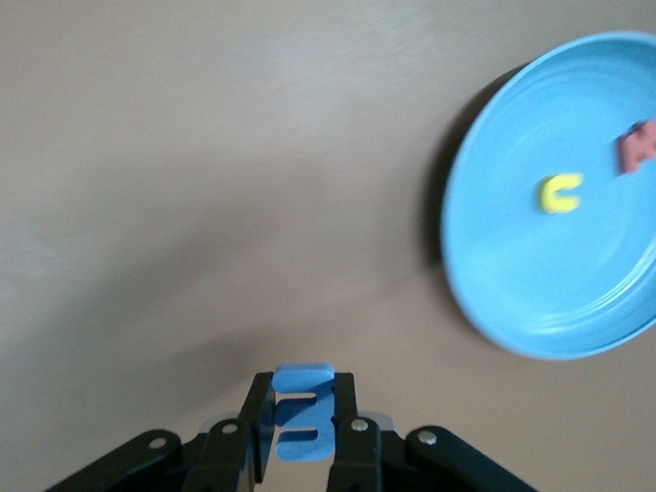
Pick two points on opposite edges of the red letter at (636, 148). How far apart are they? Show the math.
Real span ≈ 2.9 cm
Endpoints: (636, 124), (636, 170)
Span in pixels = 170 - 124 = 46 px
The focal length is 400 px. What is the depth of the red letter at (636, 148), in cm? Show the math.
Depth = focal length * real span / span in pixels = 400 * 2.9 / 46 = 25.2 cm
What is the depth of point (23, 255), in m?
0.212
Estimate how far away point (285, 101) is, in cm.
21.7
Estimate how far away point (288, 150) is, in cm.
22.3
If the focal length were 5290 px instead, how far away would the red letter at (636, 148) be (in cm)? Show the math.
Depth = focal length * real span / span in pixels = 5290 * 2.9 / 46 = 333.5 cm
